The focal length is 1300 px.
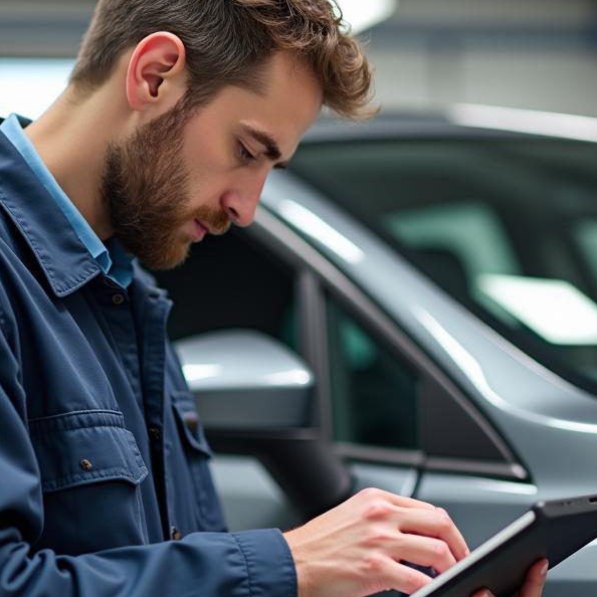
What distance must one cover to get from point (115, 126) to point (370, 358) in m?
0.92

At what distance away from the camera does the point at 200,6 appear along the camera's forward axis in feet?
4.25

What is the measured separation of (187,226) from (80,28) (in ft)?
30.5

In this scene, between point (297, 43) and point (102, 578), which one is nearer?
point (102, 578)

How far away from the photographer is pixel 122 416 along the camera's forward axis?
1.21 m

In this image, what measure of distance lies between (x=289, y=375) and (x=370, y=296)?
0.17 m

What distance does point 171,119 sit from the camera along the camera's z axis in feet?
4.18

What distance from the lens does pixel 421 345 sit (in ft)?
5.36

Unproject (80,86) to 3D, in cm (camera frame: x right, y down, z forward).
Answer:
(-22, -21, 134)

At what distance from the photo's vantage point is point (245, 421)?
1604mm

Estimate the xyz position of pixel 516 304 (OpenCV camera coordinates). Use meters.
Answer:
(0.38, 0.01, 2.28)

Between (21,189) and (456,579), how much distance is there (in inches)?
21.5

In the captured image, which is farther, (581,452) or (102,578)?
(581,452)

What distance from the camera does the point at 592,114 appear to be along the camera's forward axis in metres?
11.4

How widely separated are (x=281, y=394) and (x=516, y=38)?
10.2 metres

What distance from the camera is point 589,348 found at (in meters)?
2.58

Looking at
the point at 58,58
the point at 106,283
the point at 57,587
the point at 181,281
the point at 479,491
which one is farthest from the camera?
the point at 58,58

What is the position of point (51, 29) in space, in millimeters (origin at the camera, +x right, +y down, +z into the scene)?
(-1888, -2055, 10118)

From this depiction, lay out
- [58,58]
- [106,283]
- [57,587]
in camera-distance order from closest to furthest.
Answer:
[57,587] → [106,283] → [58,58]

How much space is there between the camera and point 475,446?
61.7 inches

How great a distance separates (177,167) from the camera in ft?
4.21

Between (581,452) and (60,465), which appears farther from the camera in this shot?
(581,452)

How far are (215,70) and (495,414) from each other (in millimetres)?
553
